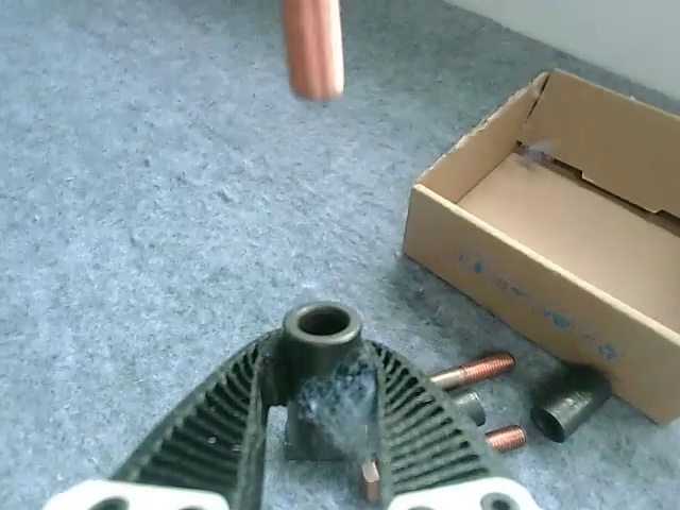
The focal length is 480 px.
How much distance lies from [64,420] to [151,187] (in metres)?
0.150

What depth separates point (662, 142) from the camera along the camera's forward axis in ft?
0.918

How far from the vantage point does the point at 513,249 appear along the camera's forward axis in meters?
0.213

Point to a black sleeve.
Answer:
(321, 333)

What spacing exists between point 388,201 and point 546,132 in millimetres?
116

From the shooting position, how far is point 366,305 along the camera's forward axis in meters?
0.253

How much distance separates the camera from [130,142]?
1.098 feet

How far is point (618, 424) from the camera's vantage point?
0.217m

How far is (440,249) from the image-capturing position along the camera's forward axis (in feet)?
0.811

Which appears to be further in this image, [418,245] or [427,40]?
[427,40]

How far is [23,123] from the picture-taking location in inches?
13.62

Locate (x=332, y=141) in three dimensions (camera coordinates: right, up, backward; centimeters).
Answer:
(-1.4, 8.1, -34.0)

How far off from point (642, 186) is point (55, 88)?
0.425 metres

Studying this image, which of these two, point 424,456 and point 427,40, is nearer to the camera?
point 424,456

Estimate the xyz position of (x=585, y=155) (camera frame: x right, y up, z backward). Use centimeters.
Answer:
(14.9, 6.4, -30.7)

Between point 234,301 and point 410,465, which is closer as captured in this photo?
point 410,465

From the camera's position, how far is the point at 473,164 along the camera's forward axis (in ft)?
0.947

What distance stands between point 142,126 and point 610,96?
0.311m
